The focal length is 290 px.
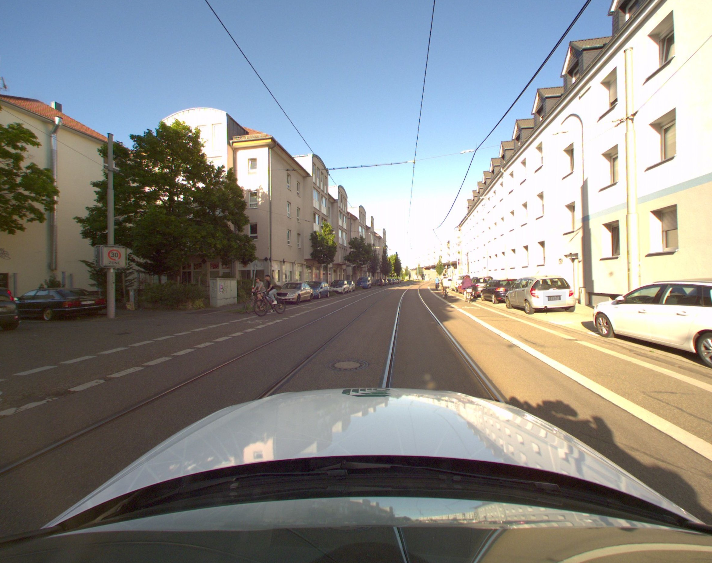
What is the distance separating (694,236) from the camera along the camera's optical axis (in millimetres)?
8608

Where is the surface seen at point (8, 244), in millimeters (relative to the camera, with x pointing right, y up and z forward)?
(-25177, 2616, 21795)

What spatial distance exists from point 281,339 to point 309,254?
2503 cm

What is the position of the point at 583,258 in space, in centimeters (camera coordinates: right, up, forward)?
(1124, 110, 1426)

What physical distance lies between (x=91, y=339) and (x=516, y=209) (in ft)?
84.0

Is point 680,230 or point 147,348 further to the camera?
point 680,230

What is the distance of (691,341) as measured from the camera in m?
5.16

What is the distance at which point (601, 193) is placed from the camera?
12734mm

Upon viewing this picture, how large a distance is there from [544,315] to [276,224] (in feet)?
69.2

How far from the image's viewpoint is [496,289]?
17.1m

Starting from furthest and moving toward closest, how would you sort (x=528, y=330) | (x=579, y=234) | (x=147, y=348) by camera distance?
1. (x=579, y=234)
2. (x=528, y=330)
3. (x=147, y=348)

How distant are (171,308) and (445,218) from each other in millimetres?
16095

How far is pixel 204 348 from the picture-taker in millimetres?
6824

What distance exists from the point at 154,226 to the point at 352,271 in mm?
44759

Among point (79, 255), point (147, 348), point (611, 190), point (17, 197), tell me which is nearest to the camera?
point (147, 348)

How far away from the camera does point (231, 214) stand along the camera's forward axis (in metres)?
17.8

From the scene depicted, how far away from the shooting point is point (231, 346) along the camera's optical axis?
6998 millimetres

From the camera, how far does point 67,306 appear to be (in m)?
12.8

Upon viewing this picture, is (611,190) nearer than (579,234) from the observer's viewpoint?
Yes

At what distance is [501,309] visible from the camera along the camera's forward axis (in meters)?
15.1

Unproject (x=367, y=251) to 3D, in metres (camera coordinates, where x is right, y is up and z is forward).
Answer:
(1.80, 4.57, 44.85)

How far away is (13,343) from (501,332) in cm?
1310

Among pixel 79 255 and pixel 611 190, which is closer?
pixel 611 190
